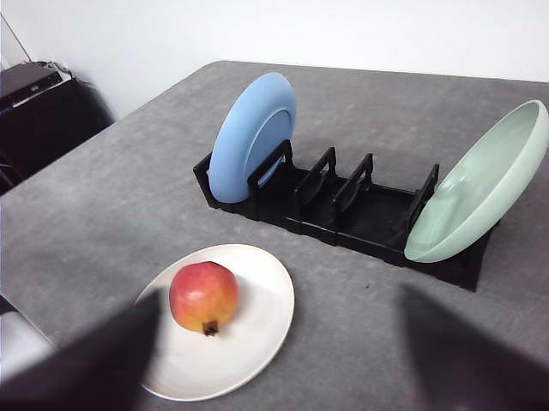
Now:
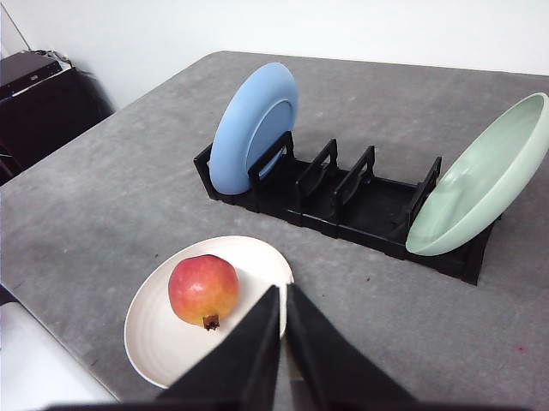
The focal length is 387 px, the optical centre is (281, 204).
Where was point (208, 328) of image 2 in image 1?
[206, 334]
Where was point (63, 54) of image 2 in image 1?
[63, 65]
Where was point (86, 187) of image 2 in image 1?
[86, 196]
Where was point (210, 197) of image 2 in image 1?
[210, 205]
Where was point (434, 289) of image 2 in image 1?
[433, 296]
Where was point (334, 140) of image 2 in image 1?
[332, 148]
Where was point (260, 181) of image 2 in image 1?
[259, 189]
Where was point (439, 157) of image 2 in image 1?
[437, 165]
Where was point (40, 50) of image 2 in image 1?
[41, 61]
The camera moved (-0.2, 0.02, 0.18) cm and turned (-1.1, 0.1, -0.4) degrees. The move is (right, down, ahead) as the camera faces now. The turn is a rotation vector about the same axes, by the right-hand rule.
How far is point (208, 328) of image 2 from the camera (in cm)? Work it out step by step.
In image 1: (206, 334)
Lens distortion: small
With the camera's turn undone = (206, 334) rotated by (1.1, -0.1, 0.4) degrees = (205, 325)
Shift in x = 205 − 208 = -3 px, too small to triangulate
Estimated depth ≈ 41.2 cm
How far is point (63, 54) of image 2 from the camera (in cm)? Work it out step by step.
In image 1: (63, 65)
Lens distortion: small
With the camera's turn undone = (63, 65) rotated by (1.1, -0.1, 0.4) degrees = (62, 55)
Shift in x = 62 − 63 = -1 px, too small to triangulate
Estimated depth ≈ 174.3 cm
